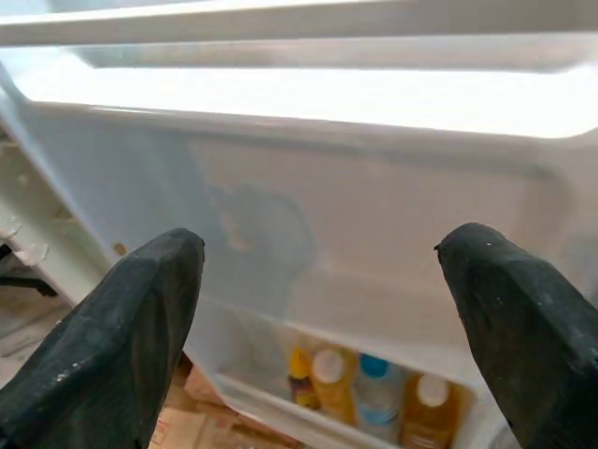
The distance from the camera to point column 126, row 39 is 186 mm.
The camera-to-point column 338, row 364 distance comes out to 474 mm.
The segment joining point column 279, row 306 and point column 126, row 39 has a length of 259 mm.
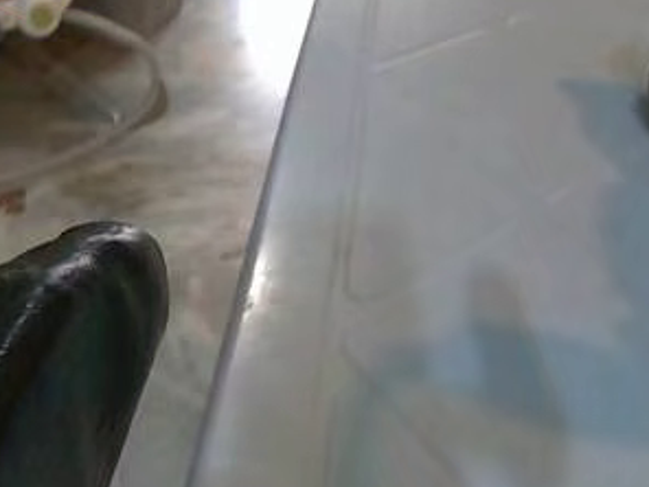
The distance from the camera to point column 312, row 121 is 366 mm.
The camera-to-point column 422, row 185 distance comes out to 338 mm.
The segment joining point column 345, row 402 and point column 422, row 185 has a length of 118 mm.
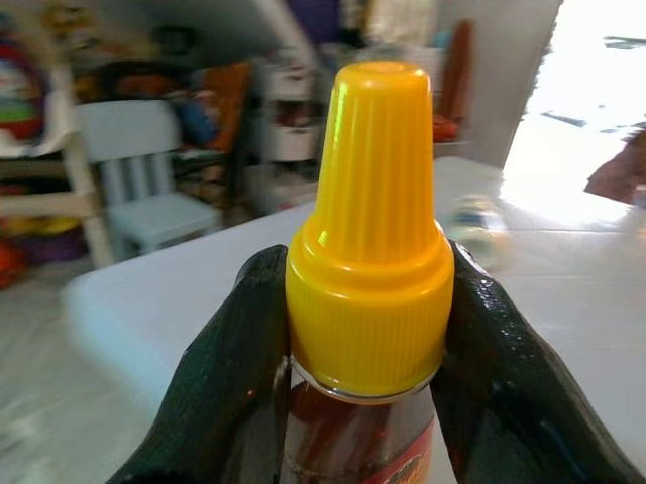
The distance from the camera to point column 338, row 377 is 70 mm.
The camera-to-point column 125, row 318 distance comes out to 308 mm.
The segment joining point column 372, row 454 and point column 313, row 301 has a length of 40 mm.
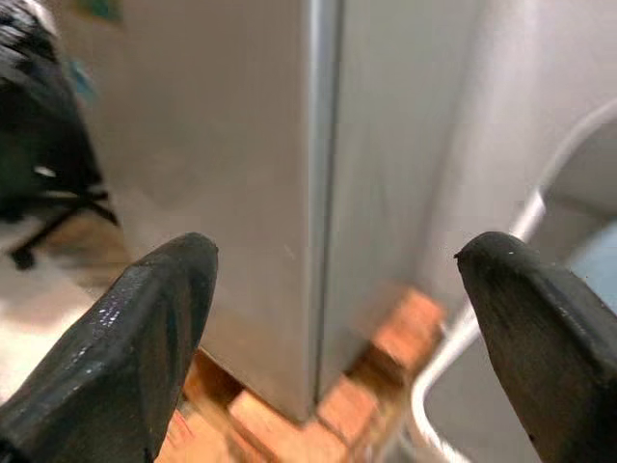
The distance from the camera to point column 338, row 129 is 342 mm.
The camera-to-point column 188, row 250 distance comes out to 87 mm.
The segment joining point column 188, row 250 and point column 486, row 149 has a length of 715 mm.
